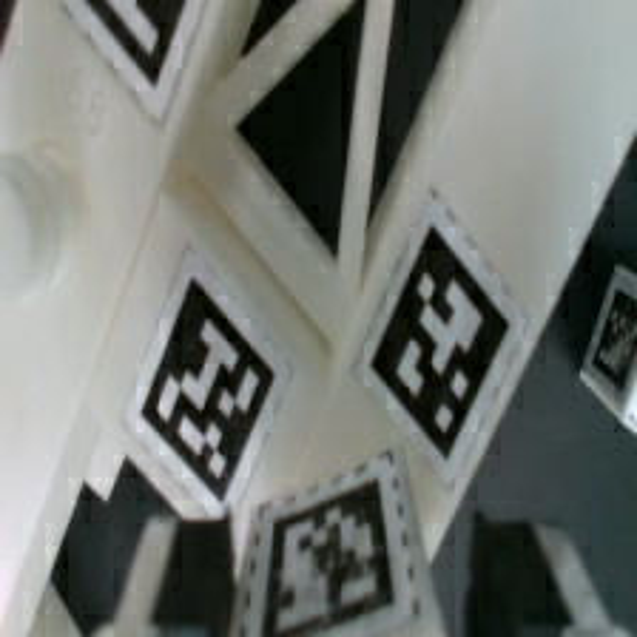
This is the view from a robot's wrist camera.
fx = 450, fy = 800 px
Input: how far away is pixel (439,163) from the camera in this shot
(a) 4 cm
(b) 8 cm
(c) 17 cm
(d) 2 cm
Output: (b)
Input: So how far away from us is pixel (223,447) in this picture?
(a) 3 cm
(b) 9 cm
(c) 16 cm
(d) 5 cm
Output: (b)
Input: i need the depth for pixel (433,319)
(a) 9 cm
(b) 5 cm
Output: (a)
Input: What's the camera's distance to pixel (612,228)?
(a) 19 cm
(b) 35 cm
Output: (a)
